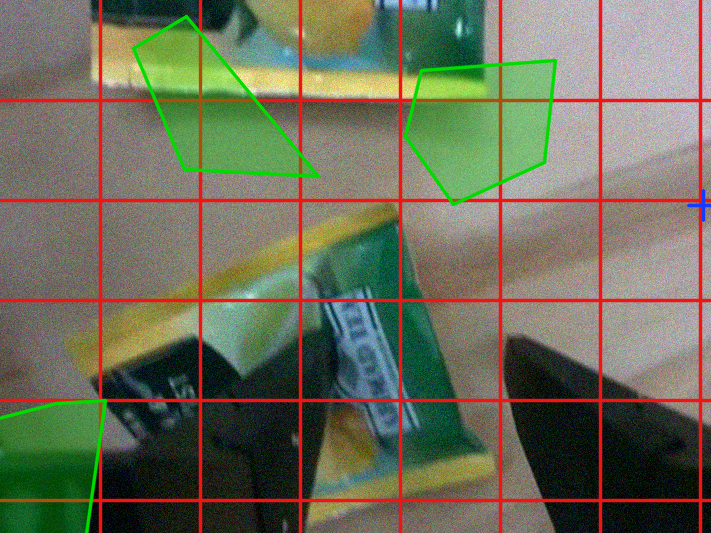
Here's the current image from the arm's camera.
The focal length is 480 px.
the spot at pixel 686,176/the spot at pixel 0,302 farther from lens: The spot at pixel 0,302.
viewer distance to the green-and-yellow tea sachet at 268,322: 4 in.
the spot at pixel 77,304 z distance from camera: 4 in.
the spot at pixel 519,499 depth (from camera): 4 in.
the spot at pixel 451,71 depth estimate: 3 in.
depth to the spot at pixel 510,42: 3 in.
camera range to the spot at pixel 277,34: 3 in.
